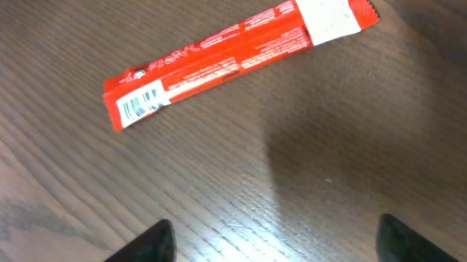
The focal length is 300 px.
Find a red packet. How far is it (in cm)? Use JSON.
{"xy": [329, 13], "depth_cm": 15.3}
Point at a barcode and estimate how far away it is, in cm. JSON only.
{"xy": [140, 103], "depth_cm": 16.7}
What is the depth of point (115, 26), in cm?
18.6
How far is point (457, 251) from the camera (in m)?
0.14
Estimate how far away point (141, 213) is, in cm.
17.0
